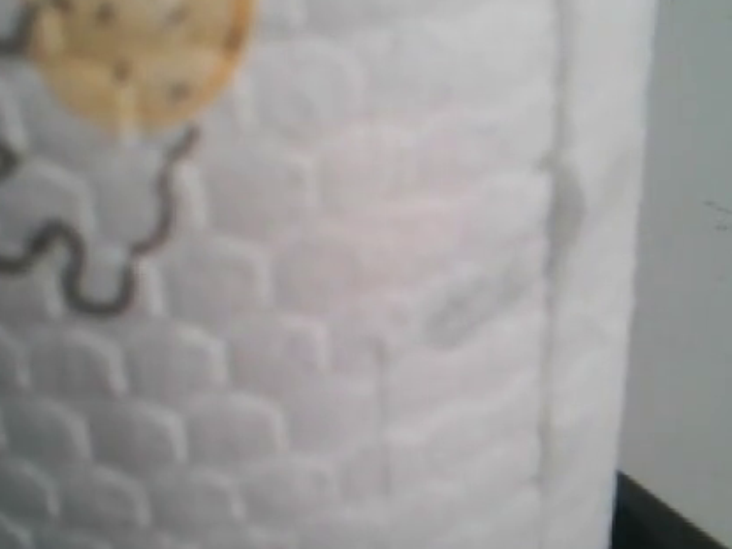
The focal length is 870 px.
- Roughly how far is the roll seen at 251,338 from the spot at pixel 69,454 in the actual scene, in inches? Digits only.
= 0.6
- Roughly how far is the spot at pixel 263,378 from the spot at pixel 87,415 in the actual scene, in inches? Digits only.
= 0.5
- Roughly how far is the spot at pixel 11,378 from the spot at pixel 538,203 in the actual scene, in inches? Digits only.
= 1.6
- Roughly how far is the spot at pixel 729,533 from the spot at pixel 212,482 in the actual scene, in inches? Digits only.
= 14.4
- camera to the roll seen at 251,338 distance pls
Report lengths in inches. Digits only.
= 2.3
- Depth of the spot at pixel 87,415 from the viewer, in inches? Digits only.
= 2.4
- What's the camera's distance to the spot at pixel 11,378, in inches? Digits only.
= 2.3
